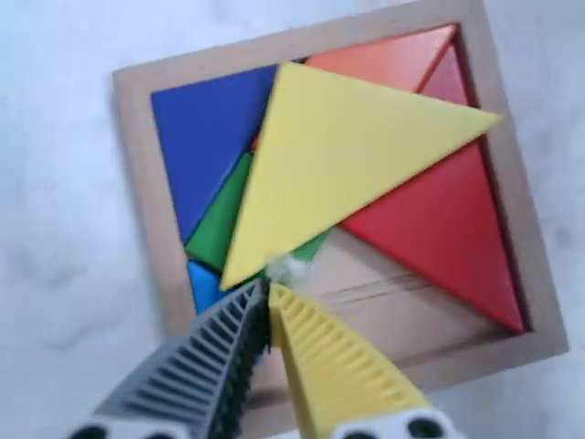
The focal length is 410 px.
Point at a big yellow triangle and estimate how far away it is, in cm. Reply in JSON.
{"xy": [344, 139], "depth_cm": 12.3}
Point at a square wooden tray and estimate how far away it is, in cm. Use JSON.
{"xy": [443, 345], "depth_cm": 13.4}
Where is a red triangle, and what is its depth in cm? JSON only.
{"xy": [435, 224], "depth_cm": 13.0}
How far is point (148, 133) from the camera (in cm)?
12.9
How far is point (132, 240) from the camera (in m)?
0.134
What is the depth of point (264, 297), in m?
0.121
